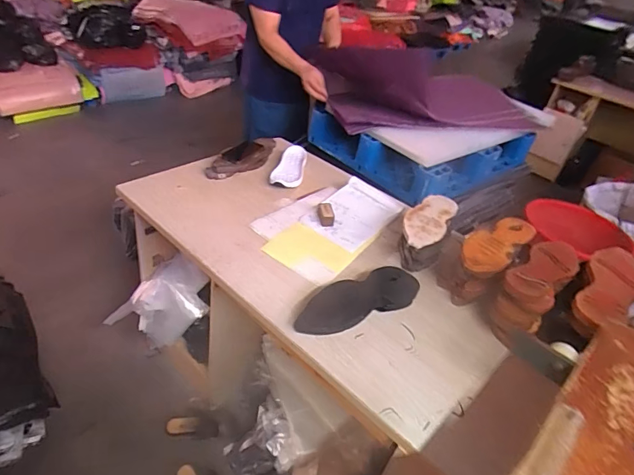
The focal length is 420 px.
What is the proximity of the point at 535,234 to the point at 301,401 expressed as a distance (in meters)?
0.795

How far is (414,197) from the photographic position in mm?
1439

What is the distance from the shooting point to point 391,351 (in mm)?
881

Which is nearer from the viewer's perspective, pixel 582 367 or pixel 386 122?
pixel 582 367

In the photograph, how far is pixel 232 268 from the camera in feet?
3.275

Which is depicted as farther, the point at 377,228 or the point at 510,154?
the point at 510,154

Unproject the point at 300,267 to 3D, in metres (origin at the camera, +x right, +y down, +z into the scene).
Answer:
(-0.042, 0.074, 1.046)

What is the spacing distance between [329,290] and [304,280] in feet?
0.376

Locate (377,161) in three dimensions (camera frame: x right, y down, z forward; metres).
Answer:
(0.220, -0.279, 1.530)

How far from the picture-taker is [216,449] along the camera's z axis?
1.331 m

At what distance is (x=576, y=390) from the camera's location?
0.640 m

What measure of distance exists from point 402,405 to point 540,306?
358 mm

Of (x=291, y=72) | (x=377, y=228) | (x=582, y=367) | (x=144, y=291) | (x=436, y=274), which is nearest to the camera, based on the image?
(x=582, y=367)

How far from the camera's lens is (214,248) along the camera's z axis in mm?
1026

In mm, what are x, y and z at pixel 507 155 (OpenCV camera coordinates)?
(782, -340, 1756)

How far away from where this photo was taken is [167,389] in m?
1.489

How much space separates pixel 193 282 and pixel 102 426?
54.1 cm

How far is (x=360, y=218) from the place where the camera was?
4.020 ft

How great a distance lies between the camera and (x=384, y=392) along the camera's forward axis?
0.799 m

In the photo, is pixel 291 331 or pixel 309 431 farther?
pixel 309 431

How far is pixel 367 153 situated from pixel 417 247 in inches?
24.35

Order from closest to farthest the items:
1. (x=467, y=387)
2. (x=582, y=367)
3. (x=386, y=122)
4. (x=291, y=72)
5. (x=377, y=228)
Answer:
(x=582, y=367)
(x=467, y=387)
(x=377, y=228)
(x=386, y=122)
(x=291, y=72)

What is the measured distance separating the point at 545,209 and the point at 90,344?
1948 mm
